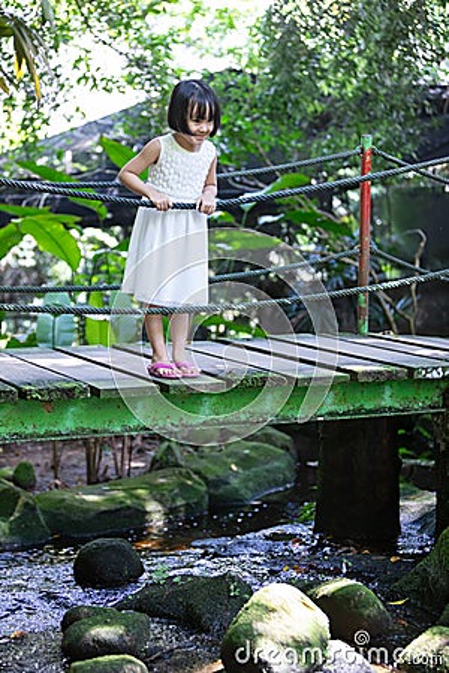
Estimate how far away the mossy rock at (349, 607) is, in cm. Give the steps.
Edge pixels: (335, 579), (370, 640)
Real size ≈ 27.4 cm
Apparent size = √((370 − 335)² + (640 − 579)²) = 70 px
Focal length ≈ 1040 px
Depth = focal length × real size ÷ apparent size = 1040 × 27.4 ÷ 70 = 407.1 cm
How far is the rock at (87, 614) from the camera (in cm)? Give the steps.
Edge pixels: (60, 626), (118, 611)
Real size ≈ 23.3 cm
Apparent size = √((118 − 60)² + (626 − 611)²) = 60 px
Depth = focal length × real size ÷ apparent size = 1040 × 23.3 ÷ 60 = 403.9 cm
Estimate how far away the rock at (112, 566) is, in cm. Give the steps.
Edge pixels: (73, 565), (143, 565)
Real size ≈ 32.5 cm
Apparent size = 143 − 73 = 70 px
Depth = focal length × real size ÷ apparent size = 1040 × 32.5 ÷ 70 = 482.9 cm
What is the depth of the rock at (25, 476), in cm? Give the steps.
Edge pixels: (25, 461), (25, 490)
Real size ≈ 19.0 cm
Apparent size = 490 − 461 = 29 px
Depth = focal length × real size ÷ apparent size = 1040 × 19.0 ÷ 29 = 681.4 cm
